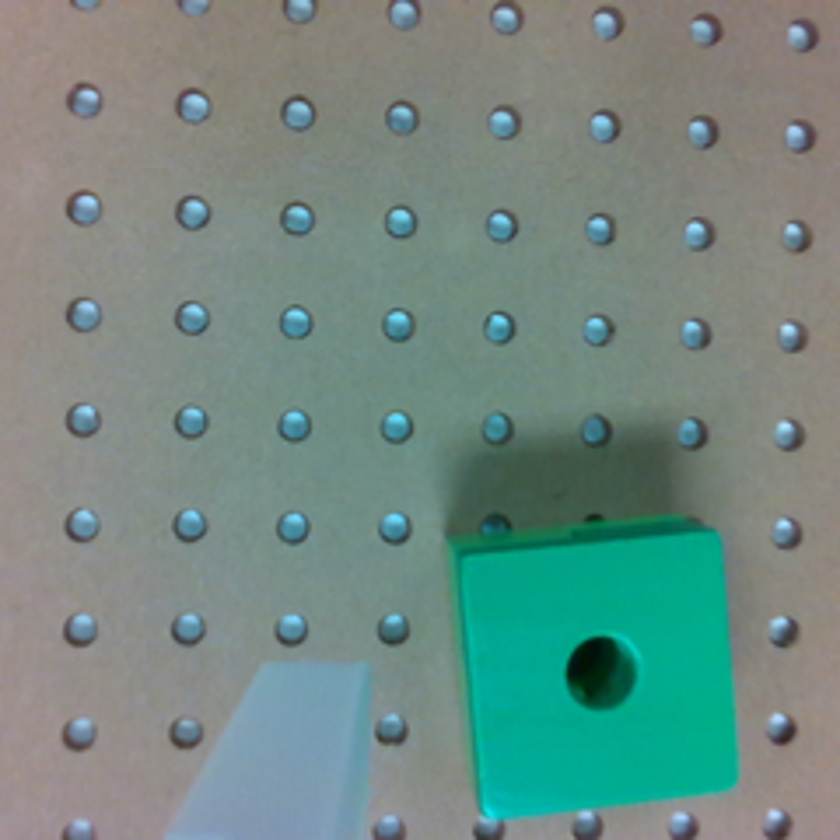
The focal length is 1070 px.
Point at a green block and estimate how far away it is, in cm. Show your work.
Pixel: (593, 624)
Endpoints: (467, 679), (728, 652)
Size in the image = √((728 - 467)² + (679 - 652)²) = 262 px
Actual size ≈ 6.0 cm
Depth = focal length × actual size / size in the image = 1070 × 6.0 / 262 = 24.5 cm
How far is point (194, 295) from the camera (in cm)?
26.2
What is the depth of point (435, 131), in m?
0.266
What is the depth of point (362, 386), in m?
0.267
